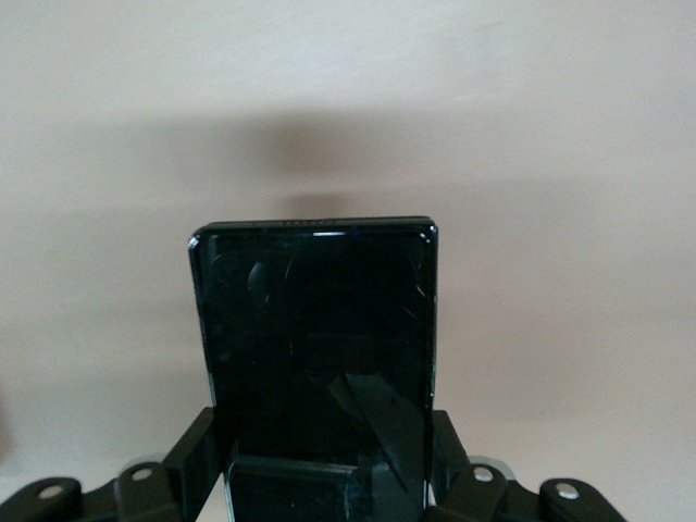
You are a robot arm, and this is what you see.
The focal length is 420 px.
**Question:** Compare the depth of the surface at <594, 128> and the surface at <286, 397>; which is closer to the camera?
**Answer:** the surface at <286, 397>

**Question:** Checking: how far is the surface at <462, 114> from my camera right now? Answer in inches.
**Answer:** approximately 8.0 in

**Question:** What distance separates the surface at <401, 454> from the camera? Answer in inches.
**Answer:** approximately 5.4 in

